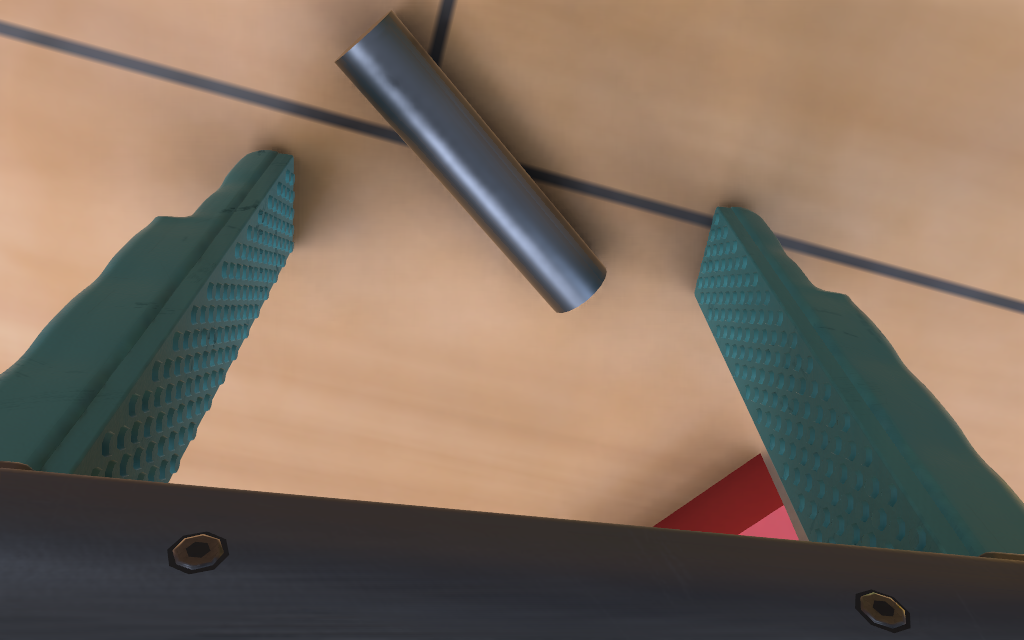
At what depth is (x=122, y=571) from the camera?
0.068m

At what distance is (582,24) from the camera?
0.186 meters

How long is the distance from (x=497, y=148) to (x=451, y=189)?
13 mm

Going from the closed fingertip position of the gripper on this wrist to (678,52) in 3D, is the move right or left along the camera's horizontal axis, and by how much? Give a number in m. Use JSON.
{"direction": "right", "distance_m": 0.039}

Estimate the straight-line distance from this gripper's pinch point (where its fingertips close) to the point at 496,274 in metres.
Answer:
0.013

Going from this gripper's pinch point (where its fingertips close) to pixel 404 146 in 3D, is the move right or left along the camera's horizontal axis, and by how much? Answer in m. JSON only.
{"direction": "left", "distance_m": 0.022}

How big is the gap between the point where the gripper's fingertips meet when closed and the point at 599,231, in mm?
23

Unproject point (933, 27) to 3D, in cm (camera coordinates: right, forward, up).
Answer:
(9.2, 18.7, 6.4)

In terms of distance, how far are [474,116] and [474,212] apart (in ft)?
0.068

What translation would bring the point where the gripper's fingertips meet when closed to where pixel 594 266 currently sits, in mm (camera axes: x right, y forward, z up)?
(21, -7, -10)

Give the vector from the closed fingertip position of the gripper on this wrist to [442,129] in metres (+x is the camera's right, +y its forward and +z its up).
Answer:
(-0.012, -0.027, 0.018)

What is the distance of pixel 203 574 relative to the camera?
69 millimetres

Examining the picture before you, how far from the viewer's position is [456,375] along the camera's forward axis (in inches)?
8.92

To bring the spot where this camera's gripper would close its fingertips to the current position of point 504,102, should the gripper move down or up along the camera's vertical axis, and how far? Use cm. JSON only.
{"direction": "up", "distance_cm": 2.7}

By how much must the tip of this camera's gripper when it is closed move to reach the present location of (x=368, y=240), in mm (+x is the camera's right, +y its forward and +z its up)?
(-32, 1, -3)

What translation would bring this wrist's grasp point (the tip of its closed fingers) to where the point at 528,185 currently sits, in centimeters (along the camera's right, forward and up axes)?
(0.6, -1.6, 0.7)

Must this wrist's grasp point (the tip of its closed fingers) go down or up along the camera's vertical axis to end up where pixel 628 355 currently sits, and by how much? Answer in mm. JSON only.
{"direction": "down", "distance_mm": 32}

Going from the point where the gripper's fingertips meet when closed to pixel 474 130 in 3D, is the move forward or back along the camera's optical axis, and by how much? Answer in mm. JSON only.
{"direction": "back", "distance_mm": 24}

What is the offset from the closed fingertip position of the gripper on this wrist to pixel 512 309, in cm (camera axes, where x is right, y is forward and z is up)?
(0.2, 1.1, -2.0)

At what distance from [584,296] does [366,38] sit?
2.89 inches
